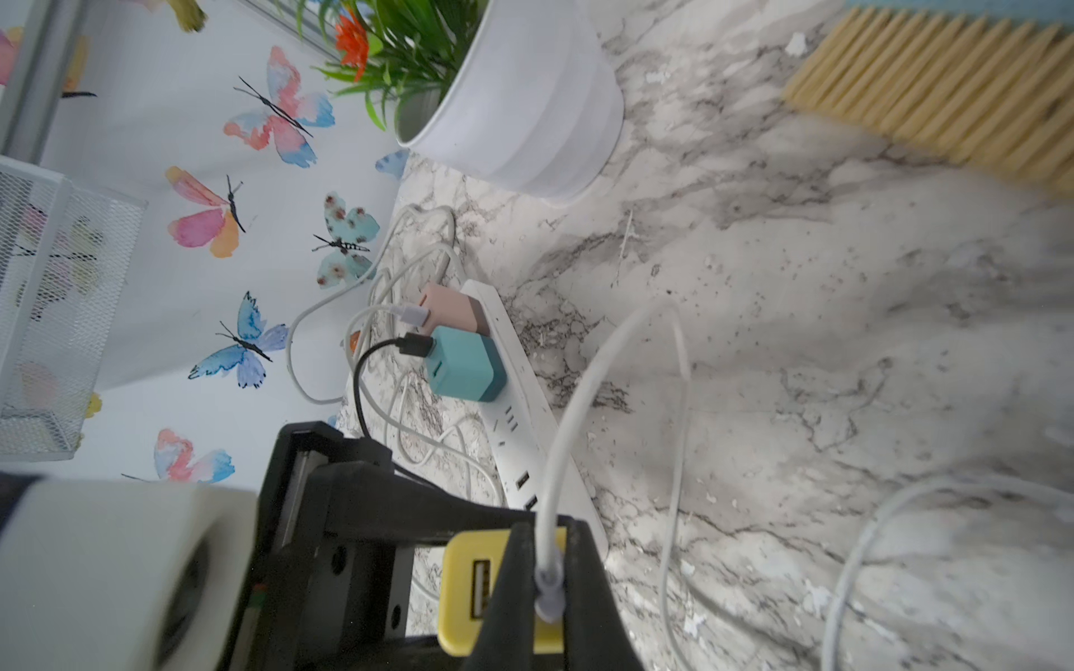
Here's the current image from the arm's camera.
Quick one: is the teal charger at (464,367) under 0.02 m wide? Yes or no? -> no
